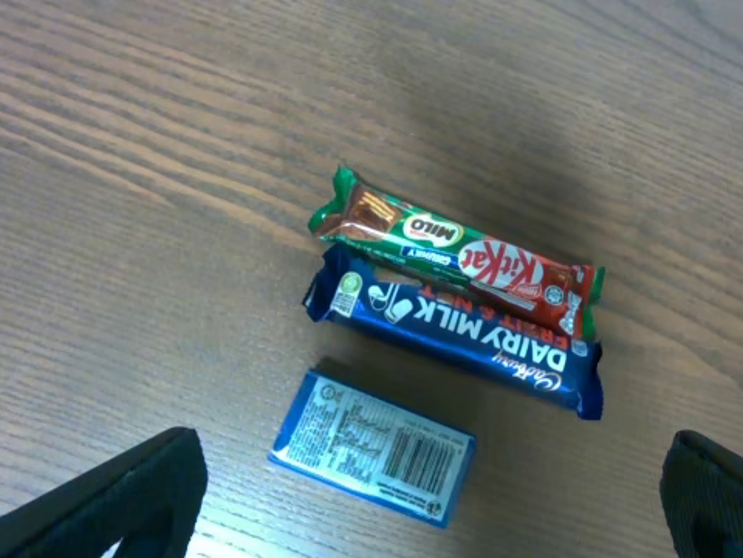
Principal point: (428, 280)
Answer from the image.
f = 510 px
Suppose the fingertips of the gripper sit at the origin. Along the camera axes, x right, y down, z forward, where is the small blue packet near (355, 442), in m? (-0.029, 0.031, 0.104)
